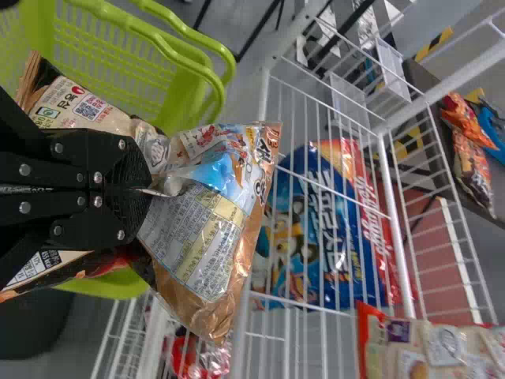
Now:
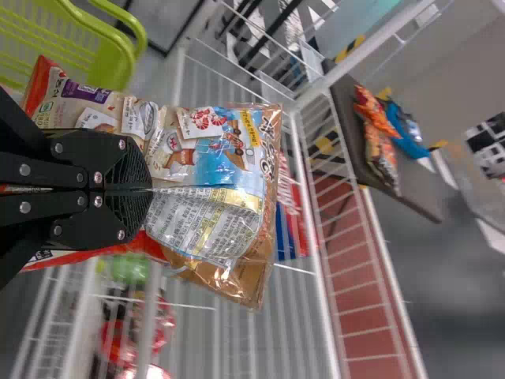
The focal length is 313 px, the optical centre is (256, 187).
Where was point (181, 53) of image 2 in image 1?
[267, 73]
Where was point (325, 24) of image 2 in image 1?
[404, 18]
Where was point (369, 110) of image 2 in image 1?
[459, 118]
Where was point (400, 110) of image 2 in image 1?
[495, 115]
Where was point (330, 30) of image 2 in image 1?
[409, 24]
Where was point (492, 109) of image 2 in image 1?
out of view
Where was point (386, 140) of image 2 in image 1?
[478, 151]
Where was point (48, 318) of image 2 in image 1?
[124, 324]
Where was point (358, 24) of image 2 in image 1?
[445, 17]
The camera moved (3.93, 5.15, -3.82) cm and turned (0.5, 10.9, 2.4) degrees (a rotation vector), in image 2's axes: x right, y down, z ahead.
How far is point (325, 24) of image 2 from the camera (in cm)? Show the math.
In image 1: (404, 18)
Lens distortion: small
With the camera's turn undone = (404, 18) rotated by (-0.5, -10.9, -2.4) degrees = (329, 28)
Disparity in x = 329 - 325 = 4 px, too small to triangulate
Depth by eye ~ 280.8 cm
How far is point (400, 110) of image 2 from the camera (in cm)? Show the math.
In image 1: (495, 115)
Lens distortion: small
With the camera's turn undone = (495, 115) rotated by (-0.5, -10.9, -2.4) degrees = (409, 118)
Disparity in x = 409 - 400 = 9 px, too small to triangulate
Depth by eye ~ 172.3 cm
